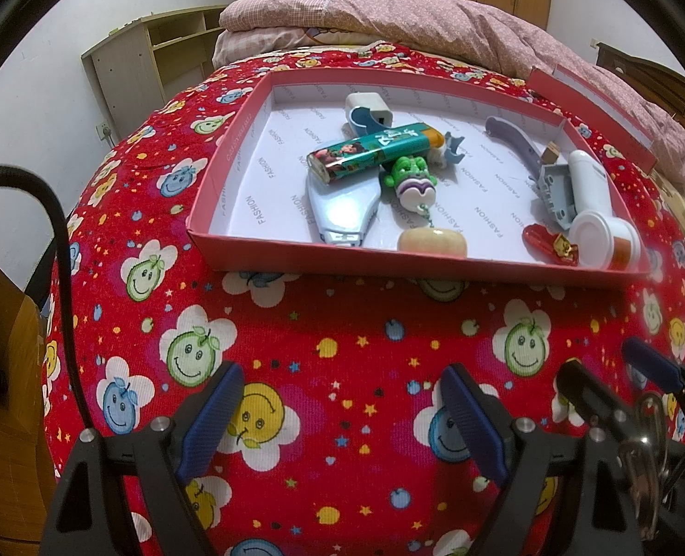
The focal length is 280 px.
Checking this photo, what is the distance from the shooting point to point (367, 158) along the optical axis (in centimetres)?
13.6

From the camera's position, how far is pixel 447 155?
6.16 inches

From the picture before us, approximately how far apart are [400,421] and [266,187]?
0.467 feet

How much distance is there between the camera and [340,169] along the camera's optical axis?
13.1cm

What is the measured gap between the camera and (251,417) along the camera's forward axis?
4.12 inches

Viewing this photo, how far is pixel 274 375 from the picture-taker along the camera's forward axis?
114 mm

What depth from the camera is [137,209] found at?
153mm

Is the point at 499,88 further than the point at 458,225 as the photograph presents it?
Yes

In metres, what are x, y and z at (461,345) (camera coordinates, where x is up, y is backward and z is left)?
(-0.030, -0.118, -0.054)

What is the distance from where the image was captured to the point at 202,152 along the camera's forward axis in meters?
0.18

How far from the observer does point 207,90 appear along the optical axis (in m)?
0.28

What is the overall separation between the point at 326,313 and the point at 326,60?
15.98 inches

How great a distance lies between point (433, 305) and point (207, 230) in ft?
0.37

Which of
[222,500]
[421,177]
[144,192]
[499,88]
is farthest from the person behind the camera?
[499,88]

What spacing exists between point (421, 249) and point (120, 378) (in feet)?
0.52

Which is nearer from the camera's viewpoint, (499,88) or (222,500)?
(222,500)

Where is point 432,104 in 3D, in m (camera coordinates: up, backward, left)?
(0.149, -0.201, -0.077)

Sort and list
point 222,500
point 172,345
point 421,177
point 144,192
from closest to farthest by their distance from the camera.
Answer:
point 222,500 → point 172,345 → point 421,177 → point 144,192

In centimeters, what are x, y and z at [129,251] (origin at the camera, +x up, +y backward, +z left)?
(1.8, -13.8, 13.2)

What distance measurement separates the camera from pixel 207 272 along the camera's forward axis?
133 millimetres

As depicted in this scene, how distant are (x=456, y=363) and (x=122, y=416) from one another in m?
0.16

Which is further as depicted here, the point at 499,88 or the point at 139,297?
the point at 499,88

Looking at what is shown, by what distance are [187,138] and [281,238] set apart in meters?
0.15
